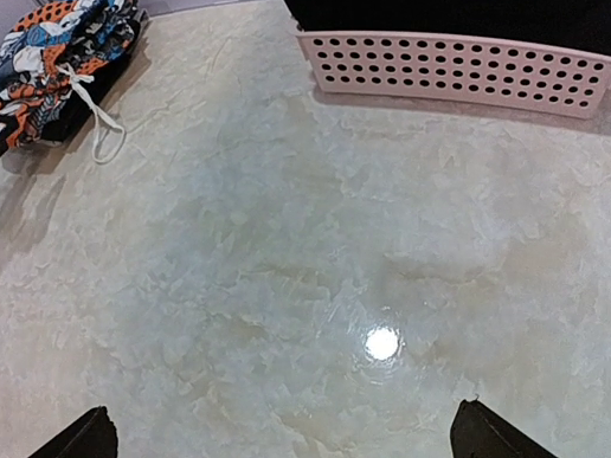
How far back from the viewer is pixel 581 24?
0.252m

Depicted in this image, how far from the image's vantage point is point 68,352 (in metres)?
0.330

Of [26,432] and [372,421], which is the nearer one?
[372,421]

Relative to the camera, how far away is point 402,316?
27.6 cm

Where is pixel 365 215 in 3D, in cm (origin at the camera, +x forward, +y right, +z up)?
(31.9, 4.7, 1.0)

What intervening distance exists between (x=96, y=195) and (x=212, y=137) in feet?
0.495

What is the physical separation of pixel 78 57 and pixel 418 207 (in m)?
0.451

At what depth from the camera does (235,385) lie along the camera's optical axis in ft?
0.925

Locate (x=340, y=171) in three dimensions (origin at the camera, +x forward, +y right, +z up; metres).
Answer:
(0.343, 0.030, 0.050)

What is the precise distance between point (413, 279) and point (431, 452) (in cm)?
12.3

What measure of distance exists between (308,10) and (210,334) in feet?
0.923

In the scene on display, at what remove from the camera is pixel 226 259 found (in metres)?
0.332

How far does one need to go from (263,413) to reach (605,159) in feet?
1.147

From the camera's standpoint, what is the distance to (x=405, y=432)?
0.239 meters

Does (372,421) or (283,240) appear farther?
(283,240)

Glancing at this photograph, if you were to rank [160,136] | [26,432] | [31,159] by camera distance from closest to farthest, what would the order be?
1. [26,432]
2. [160,136]
3. [31,159]

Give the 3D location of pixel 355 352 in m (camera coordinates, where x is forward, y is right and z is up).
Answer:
(0.273, 0.036, -0.086)

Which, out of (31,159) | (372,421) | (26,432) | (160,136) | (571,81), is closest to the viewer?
(372,421)

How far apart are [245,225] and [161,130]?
17.9 centimetres

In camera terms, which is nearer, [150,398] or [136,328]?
[150,398]

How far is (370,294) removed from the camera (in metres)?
0.289

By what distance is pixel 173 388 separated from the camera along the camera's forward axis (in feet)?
0.954

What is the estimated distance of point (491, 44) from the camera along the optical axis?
267 millimetres
